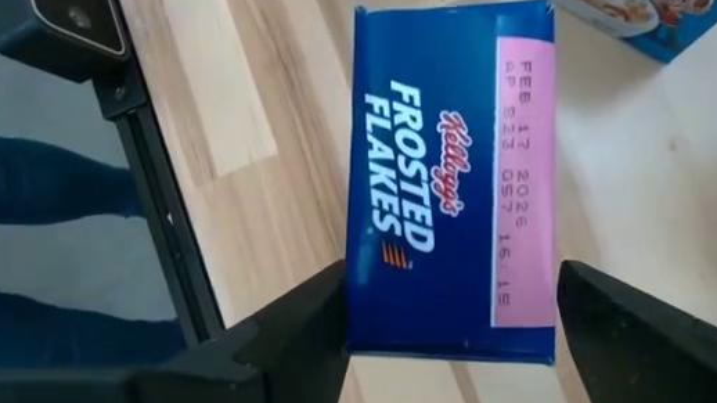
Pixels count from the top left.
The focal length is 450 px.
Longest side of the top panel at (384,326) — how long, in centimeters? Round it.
The maximum extent of the top panel at (384,326) is roughly 7 cm.

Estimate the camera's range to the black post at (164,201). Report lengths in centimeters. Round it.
From the viewpoint of this photo, the black post at (164,201) is 23 cm away.

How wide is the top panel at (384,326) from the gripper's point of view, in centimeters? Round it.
In reality, the top panel at (384,326) is 4 cm wide.

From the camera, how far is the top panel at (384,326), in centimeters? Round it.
The depth of the top panel at (384,326) is 8 cm.

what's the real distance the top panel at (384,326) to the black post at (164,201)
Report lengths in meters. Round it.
The vector from the top panel at (384,326) to the black post at (164,201) has a length of 0.19 m.

